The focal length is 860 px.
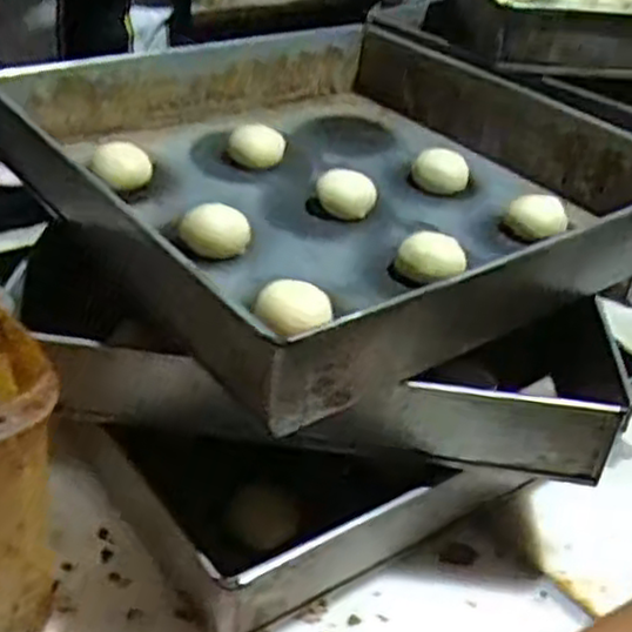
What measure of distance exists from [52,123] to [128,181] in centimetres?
9.0

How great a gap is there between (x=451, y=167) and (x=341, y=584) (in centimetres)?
38.2

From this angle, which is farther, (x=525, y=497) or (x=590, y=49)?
(x=590, y=49)

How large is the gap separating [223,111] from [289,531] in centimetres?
43.8

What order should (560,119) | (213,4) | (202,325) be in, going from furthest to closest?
(213,4) → (560,119) → (202,325)

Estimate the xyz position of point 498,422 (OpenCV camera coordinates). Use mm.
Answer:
(116, 67, 551)

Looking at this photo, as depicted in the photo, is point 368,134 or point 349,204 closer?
point 349,204

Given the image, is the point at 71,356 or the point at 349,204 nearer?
the point at 71,356

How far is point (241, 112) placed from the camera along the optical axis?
86.3 cm

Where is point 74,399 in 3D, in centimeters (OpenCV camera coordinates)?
(-15.8, 5.5, 57.0)

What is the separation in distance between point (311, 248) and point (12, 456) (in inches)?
11.57

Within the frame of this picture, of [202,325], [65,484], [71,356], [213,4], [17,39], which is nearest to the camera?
[202,325]

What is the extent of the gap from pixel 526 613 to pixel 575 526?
10.4 cm

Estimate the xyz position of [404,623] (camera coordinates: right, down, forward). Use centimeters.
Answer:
(5.7, 19.9, 56.8)

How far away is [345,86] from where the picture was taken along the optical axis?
0.915m

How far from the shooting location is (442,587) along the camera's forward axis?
59.3cm

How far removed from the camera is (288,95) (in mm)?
892

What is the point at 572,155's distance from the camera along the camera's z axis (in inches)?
29.52

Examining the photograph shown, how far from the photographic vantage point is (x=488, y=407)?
0.543 metres

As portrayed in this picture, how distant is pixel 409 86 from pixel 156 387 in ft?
1.569

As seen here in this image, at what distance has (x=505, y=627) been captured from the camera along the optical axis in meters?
0.572

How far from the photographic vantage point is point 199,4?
2.058 m

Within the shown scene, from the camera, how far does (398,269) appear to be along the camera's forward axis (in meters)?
0.623
